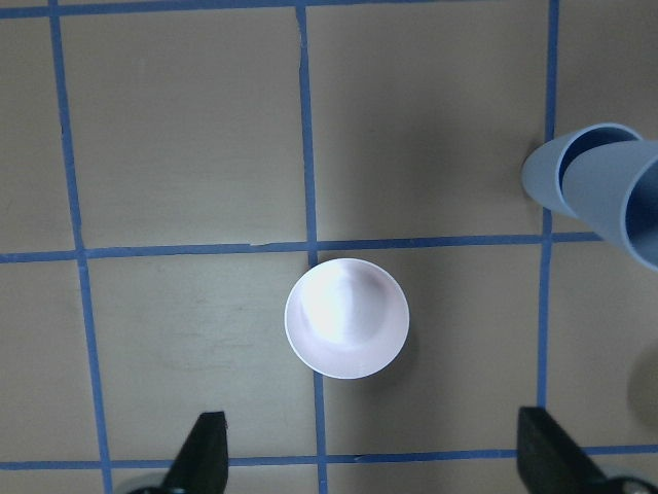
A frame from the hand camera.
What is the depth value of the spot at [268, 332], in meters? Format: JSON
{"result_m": 0.501}
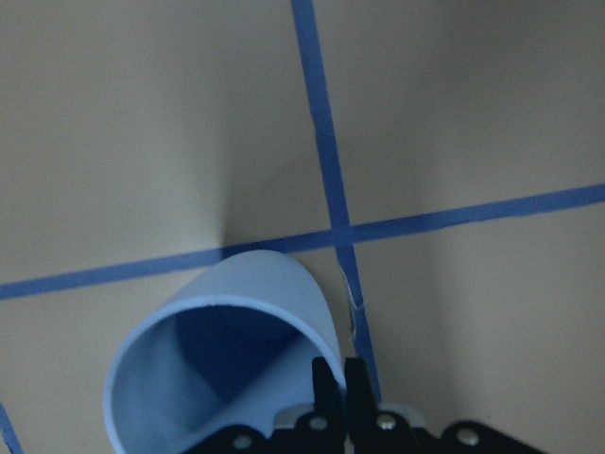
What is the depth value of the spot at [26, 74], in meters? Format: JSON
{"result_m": 0.240}
